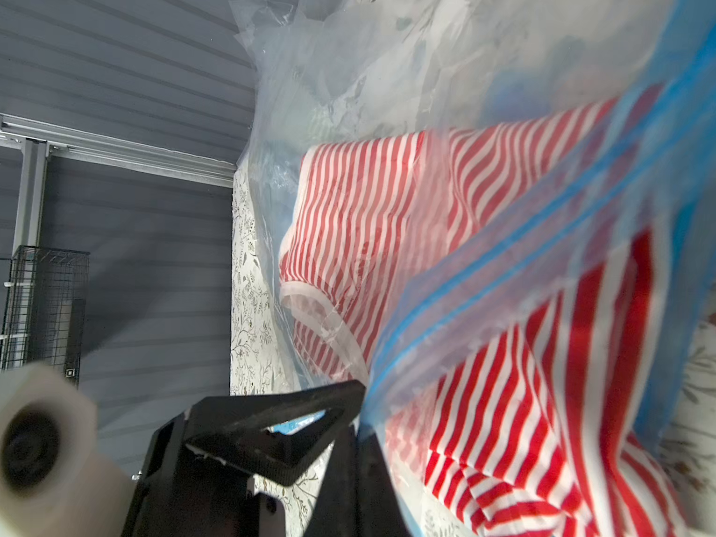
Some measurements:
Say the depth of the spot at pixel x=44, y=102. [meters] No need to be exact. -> Looks like 0.56 m.
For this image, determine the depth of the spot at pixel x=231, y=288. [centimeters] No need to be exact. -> It's roughly 74 cm from the lens.
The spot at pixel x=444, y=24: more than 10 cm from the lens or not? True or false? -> True
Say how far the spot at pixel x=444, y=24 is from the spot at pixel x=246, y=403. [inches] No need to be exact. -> Around 10 in.
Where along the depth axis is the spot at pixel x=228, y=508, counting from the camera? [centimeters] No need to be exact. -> 14 cm, roughly.
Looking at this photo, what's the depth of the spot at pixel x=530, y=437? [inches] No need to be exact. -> Maybe 6 in.
